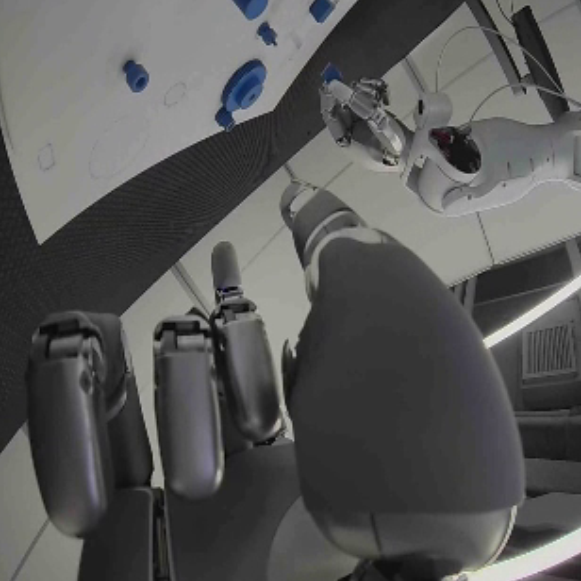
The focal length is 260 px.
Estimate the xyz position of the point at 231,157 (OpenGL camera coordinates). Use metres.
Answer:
(-0.122, 0.218, -0.489)

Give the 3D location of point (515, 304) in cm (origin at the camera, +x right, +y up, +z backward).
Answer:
(287.5, -12.9, -249.2)

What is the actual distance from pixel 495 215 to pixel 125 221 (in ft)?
5.619

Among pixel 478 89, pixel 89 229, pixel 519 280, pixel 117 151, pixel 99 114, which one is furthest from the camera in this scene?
pixel 519 280

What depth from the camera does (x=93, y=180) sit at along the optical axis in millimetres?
186

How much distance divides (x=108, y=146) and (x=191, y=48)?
0.094m

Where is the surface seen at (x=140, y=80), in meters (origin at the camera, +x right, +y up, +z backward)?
(-0.090, 0.102, -0.119)

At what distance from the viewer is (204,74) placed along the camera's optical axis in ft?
0.665

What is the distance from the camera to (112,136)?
167mm

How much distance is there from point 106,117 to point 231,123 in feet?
0.570

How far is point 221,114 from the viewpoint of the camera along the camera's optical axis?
0.923 feet

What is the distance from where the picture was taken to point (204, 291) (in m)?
1.264

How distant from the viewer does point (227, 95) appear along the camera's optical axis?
25.2 centimetres

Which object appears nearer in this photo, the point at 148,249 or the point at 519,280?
the point at 148,249

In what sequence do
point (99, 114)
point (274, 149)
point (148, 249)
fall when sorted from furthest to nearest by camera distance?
1. point (274, 149)
2. point (148, 249)
3. point (99, 114)

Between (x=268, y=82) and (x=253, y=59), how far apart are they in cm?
8.6

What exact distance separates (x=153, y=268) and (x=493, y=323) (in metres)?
3.503

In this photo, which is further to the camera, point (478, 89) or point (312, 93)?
point (478, 89)

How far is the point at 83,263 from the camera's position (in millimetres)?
292

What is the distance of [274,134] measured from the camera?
0.591 metres

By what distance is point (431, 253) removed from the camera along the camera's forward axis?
1.453 metres

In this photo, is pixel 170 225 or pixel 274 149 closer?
pixel 170 225

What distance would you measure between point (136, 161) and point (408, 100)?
1.490 m
